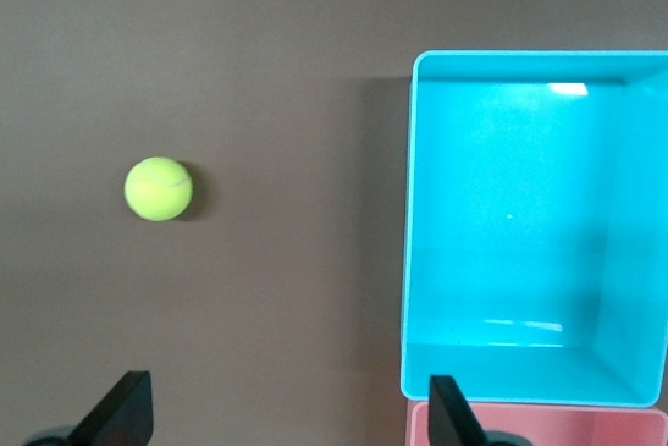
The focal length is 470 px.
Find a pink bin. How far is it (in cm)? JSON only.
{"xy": [567, 434], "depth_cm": 55.5}
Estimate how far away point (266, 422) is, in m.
0.57
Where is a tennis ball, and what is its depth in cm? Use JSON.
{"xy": [158, 188], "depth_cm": 47.8}
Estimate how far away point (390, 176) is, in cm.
51.6
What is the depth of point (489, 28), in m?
0.49
